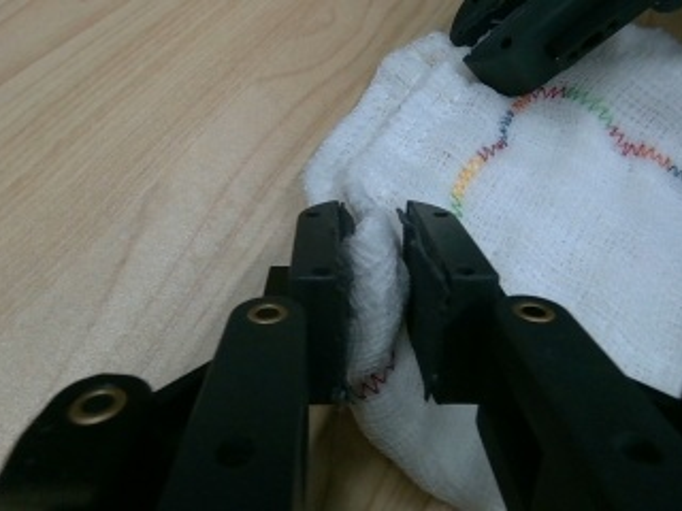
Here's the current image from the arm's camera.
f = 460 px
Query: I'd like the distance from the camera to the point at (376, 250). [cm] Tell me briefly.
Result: 9.0 cm, roughly.
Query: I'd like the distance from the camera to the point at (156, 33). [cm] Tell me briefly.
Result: 14.0 cm, roughly.
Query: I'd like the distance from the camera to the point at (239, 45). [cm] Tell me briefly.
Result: 14.2 cm, roughly.
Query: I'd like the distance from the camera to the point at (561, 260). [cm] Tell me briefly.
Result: 10.0 cm, roughly.
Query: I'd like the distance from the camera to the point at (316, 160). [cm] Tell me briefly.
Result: 11.2 cm, roughly.
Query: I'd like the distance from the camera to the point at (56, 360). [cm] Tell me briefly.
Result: 9.7 cm, roughly.
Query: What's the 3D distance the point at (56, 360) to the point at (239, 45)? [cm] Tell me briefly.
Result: Looks like 10.2 cm.
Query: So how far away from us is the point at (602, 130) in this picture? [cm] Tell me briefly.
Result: Depth: 12.3 cm.
